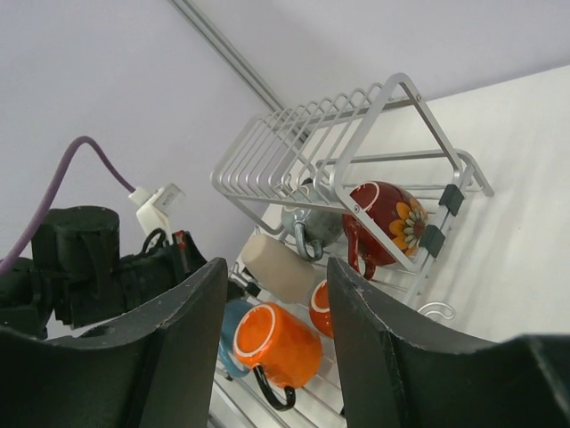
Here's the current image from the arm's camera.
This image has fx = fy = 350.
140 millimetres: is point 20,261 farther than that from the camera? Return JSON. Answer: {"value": true}
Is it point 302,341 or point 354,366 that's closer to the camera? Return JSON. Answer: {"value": "point 354,366"}
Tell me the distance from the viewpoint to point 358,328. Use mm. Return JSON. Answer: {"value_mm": 92}
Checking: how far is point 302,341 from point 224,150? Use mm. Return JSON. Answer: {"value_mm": 587}
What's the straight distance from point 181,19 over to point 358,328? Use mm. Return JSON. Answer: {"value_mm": 906}
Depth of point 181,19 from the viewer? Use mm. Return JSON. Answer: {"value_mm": 807}
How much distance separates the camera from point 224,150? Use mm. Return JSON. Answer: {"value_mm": 883}
